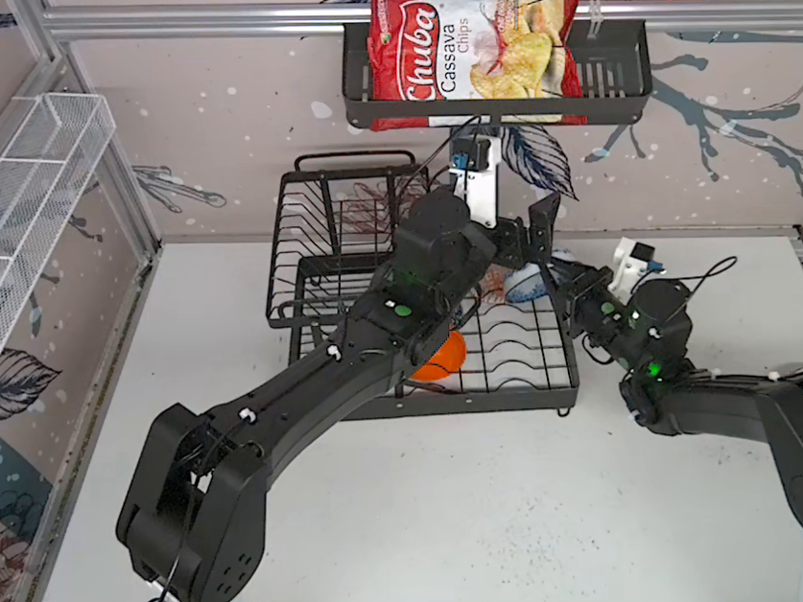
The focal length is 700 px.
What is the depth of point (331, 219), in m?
1.075
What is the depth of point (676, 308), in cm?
75.8
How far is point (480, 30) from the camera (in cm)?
88.9
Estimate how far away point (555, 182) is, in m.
1.232
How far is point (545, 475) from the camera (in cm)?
94.5
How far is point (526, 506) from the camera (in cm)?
92.0
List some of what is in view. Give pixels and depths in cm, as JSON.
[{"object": "red cassava chips bag", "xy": [426, 43], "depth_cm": 90.5}]
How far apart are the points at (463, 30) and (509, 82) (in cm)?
8.9
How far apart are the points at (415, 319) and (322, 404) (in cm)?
13.8
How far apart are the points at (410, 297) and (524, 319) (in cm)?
46.9
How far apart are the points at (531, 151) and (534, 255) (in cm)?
47.8
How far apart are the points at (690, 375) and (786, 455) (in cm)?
20.2
